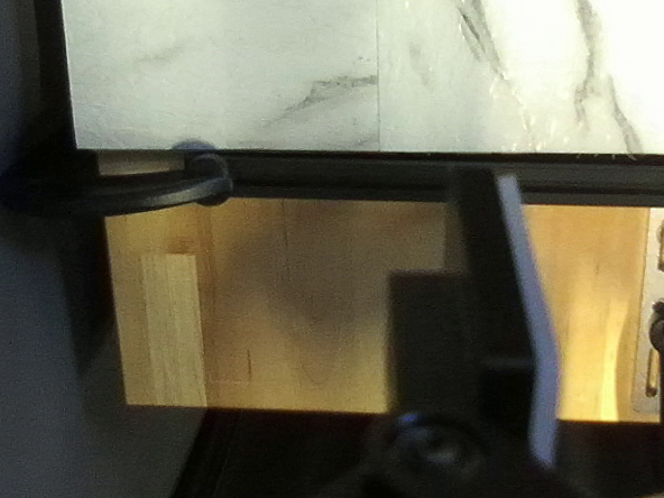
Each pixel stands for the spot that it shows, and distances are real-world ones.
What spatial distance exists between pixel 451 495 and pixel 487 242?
1.35 inches

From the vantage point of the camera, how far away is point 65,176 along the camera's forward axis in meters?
0.622

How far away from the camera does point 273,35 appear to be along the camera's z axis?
0.599 meters

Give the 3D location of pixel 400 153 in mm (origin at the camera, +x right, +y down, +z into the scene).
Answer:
(35, -48, 618)

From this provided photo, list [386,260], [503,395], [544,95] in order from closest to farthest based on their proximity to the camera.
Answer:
[503,395]
[544,95]
[386,260]

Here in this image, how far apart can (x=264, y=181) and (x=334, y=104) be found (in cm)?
5.3

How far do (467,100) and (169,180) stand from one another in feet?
0.496

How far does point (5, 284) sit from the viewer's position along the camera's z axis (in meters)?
0.626

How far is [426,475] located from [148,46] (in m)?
0.528

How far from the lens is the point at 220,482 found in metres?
1.009

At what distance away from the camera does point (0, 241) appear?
620 millimetres

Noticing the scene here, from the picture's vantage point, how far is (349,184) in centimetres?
61.9

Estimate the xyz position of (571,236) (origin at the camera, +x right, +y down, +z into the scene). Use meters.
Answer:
(0.121, -0.007, 0.622)

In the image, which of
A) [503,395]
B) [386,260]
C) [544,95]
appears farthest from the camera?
[386,260]

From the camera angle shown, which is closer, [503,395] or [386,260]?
[503,395]

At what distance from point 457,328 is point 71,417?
633 millimetres

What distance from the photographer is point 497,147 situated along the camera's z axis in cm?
61.1

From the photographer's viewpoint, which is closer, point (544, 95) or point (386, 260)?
point (544, 95)

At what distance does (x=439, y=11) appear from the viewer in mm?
584

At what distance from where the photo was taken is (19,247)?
2.097ft

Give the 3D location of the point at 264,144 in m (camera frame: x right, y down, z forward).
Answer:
(-0.034, -0.053, 0.624)

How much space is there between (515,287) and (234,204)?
0.530 m
